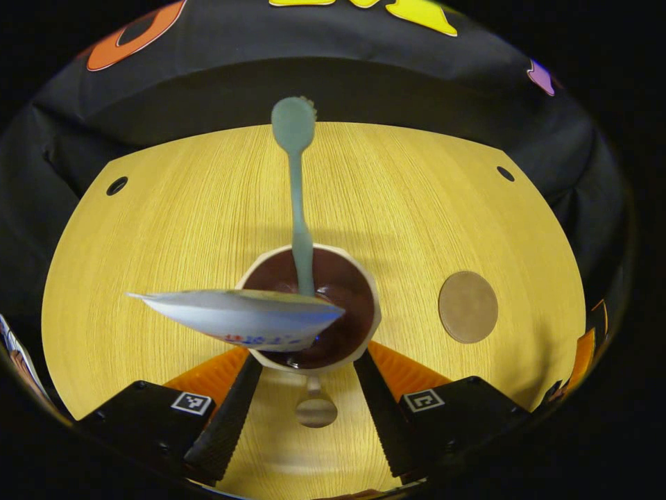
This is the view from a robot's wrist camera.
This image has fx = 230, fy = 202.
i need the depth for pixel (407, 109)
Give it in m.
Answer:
0.334
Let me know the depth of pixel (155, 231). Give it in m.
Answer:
0.229
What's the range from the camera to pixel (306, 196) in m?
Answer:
0.275
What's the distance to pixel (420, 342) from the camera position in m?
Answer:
0.200
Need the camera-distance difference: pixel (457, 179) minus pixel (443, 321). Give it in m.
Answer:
0.120
